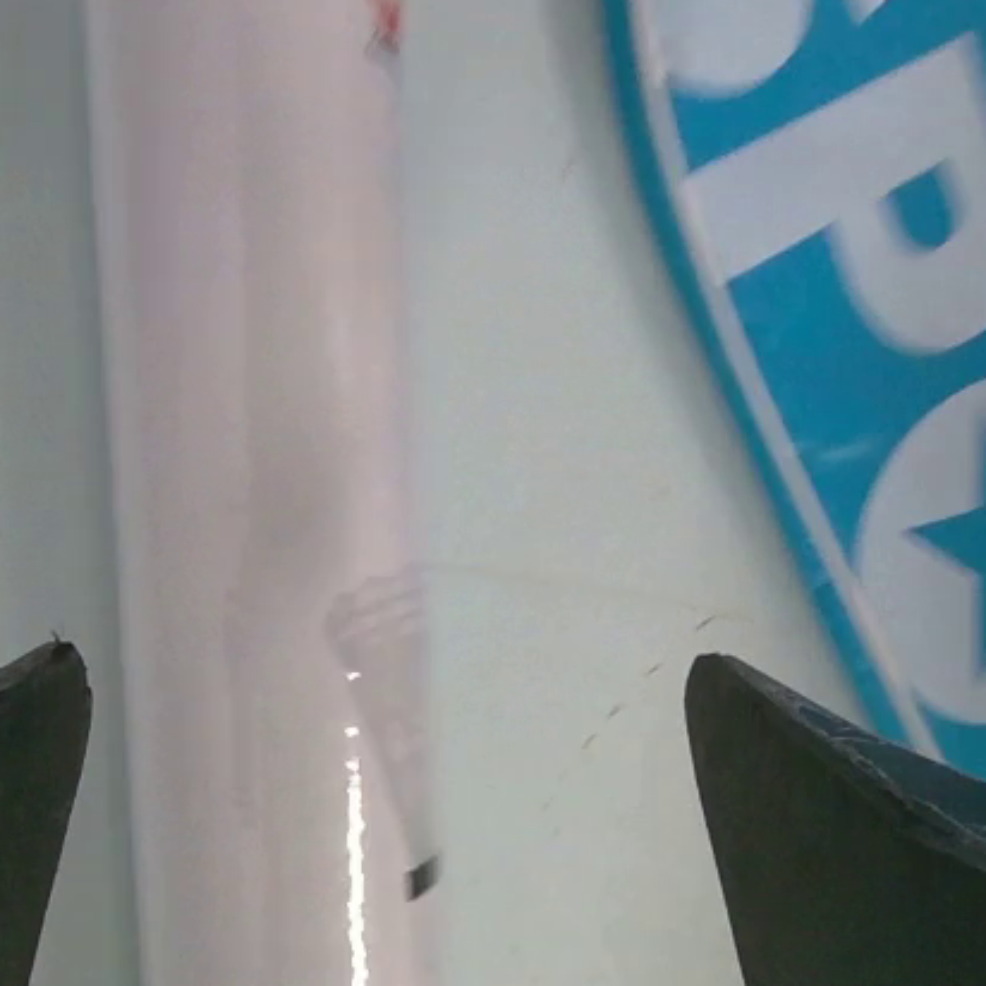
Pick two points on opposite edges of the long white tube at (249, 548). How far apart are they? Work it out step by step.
Real size ≈ 7.1 cm
Edges: (119, 555), (413, 540)
Apparent size = √((413 - 119)² + (555 - 540)²) = 294 px
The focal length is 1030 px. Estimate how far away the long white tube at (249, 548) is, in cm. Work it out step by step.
Distance = focal length × real size / apparent size = 1030 × 7.1 / 294 = 24.9 cm
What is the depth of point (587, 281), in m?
0.27
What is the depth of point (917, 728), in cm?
27.8
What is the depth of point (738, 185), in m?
0.26
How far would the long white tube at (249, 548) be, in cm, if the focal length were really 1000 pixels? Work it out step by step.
Distance = focal length × real size / apparent size = 1000 × 7.1 / 294 = 24.1 cm
